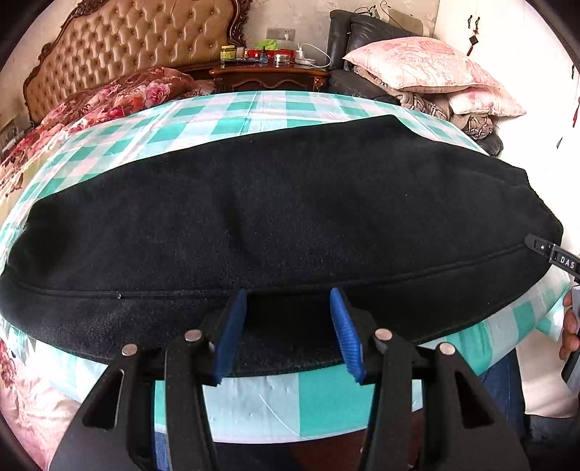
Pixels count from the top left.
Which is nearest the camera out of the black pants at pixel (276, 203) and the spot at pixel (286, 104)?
black pants at pixel (276, 203)
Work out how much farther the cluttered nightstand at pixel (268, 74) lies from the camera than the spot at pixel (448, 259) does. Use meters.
0.696
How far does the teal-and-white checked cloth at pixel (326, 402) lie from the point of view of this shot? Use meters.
0.104
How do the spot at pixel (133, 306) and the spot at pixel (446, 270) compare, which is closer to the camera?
spot at pixel (133, 306)
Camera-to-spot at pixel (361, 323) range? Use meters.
0.083
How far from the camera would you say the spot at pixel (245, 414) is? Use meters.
0.098
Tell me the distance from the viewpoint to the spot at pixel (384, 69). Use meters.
0.591
